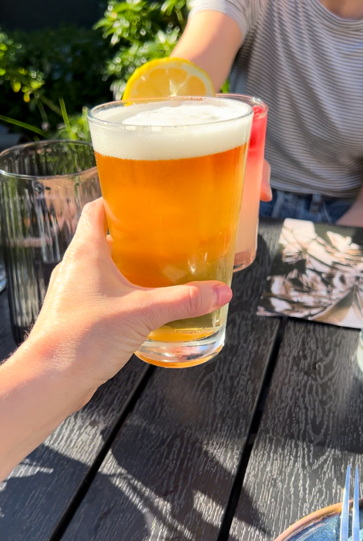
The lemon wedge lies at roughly 52.2 cm from the camera.
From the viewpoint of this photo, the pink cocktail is 53.4 cm away.
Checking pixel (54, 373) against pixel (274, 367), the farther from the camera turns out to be pixel (274, 367).
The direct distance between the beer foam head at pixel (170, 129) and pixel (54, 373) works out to 13.8 cm.
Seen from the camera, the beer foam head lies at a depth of 38.0 cm.
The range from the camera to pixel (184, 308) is 40.2 cm.
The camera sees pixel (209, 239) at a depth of 41.6 cm.
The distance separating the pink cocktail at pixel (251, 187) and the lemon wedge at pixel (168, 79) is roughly 9.7 cm.
